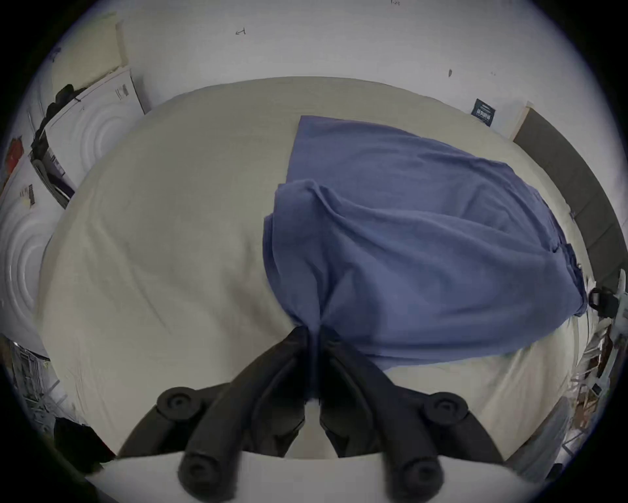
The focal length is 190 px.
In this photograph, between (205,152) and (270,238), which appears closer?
(270,238)

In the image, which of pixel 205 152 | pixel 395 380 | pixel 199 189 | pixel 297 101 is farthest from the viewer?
pixel 297 101

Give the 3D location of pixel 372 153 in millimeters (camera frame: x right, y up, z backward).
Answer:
(72, 122, -201)

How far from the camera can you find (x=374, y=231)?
0.156 metres

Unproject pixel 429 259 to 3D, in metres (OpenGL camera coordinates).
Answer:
(0.105, -0.006, -0.149)

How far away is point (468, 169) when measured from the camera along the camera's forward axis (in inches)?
7.69

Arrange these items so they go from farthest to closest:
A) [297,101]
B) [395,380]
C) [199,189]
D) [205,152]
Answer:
[297,101] > [205,152] > [199,189] > [395,380]

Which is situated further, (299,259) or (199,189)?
(199,189)

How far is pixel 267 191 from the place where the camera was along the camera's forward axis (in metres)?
0.171

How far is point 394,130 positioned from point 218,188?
0.254 m

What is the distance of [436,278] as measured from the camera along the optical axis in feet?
0.486

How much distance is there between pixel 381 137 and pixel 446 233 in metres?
0.161

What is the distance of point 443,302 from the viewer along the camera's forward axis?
14.4 centimetres

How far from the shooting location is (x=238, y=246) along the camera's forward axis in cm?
14.6

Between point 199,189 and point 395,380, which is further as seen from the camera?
point 199,189

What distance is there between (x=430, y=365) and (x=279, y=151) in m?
0.290

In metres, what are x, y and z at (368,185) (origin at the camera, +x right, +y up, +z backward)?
(0.058, 0.071, -0.183)

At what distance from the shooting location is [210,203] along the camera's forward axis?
6.49 inches

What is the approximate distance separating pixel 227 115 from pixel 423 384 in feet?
1.705

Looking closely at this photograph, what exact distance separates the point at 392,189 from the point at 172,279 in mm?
237

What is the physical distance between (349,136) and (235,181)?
0.523ft

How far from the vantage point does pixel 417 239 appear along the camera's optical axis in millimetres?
155

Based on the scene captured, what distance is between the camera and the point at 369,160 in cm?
19.6
